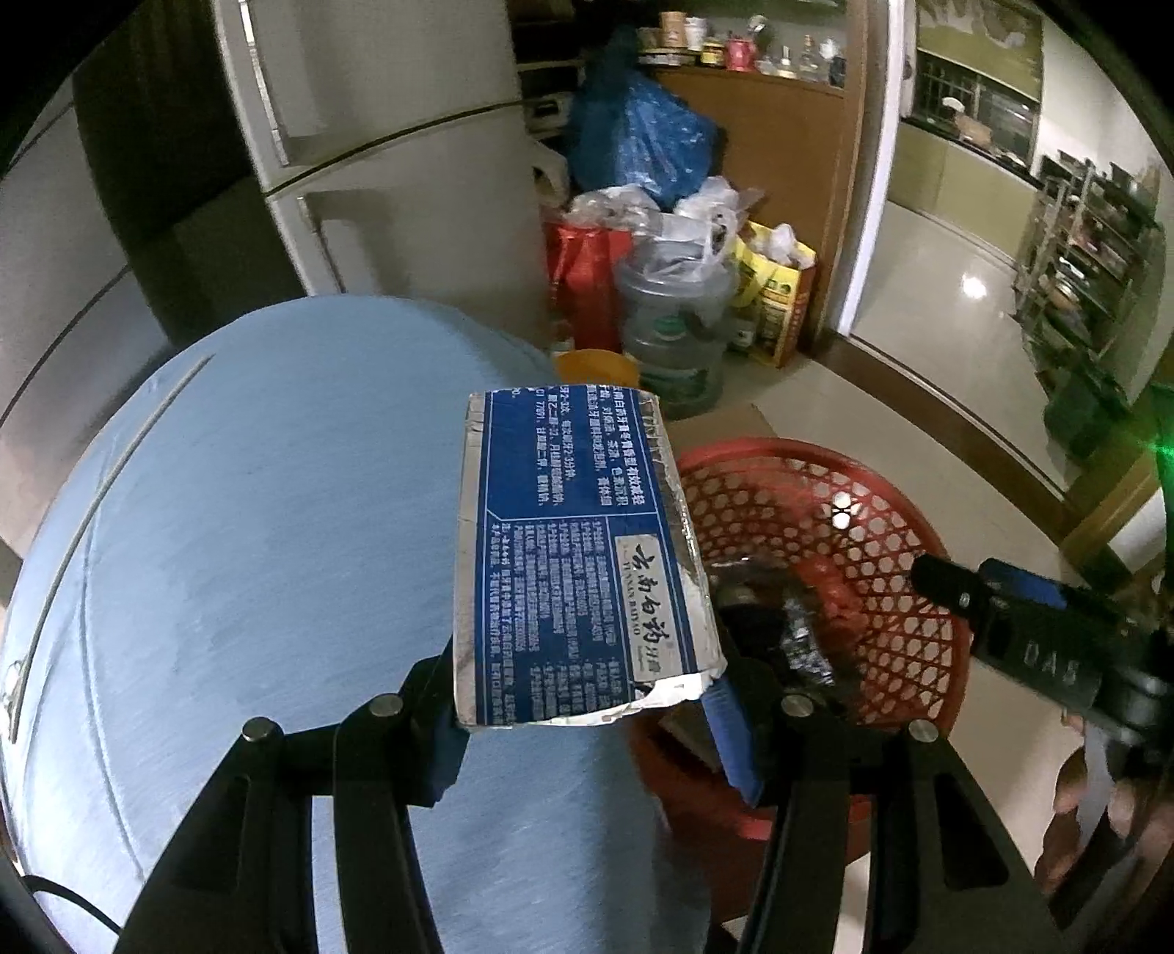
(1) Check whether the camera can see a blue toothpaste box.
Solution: Yes.
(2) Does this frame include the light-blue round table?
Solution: Yes.
